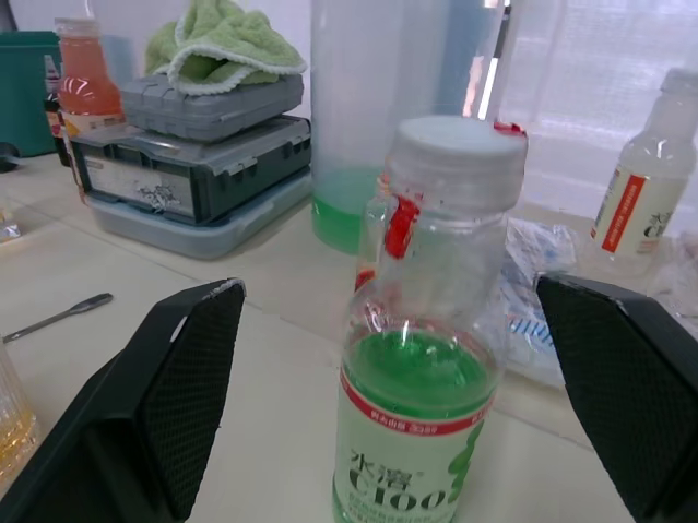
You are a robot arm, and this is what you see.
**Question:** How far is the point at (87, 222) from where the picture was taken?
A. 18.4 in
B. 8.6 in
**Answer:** A

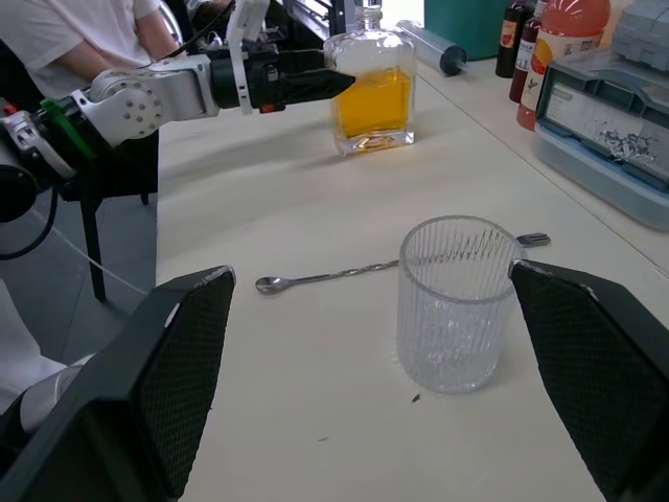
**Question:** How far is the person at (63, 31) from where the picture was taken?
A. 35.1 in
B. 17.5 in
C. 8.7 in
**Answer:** A

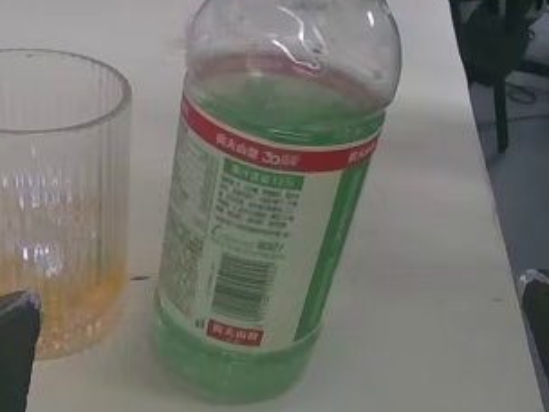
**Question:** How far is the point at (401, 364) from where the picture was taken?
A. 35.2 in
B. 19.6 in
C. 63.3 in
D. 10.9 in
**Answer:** D

